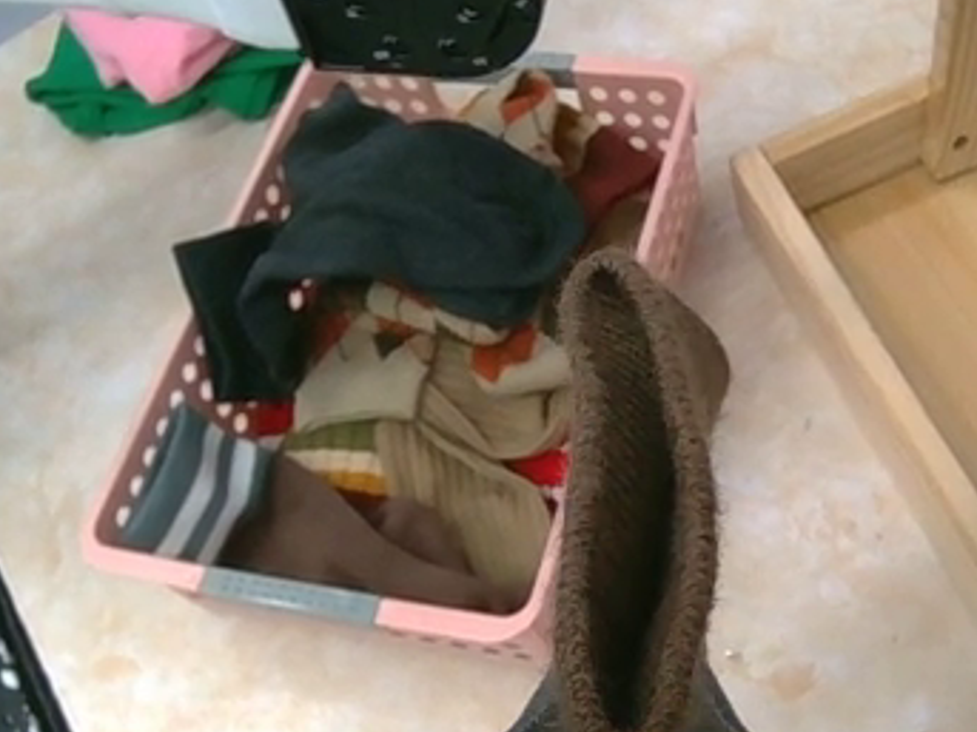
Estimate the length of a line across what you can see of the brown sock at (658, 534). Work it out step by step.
True span ≈ 1.3 cm
Opposite edges: (564, 532), (715, 536)
Span in pixels = √((715 − 564)² + (536 − 532)²) = 151 px
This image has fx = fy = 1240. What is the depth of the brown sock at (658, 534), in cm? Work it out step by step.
Distance = focal length × true span / span in pixels = 1240 × 1.3 / 151 = 10.7 cm
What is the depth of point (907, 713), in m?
0.510
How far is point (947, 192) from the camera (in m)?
0.624
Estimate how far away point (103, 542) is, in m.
0.518
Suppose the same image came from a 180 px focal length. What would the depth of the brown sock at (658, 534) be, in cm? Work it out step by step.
Distance = focal length × true span / span in pixels = 180 × 1.3 / 151 = 1.5 cm
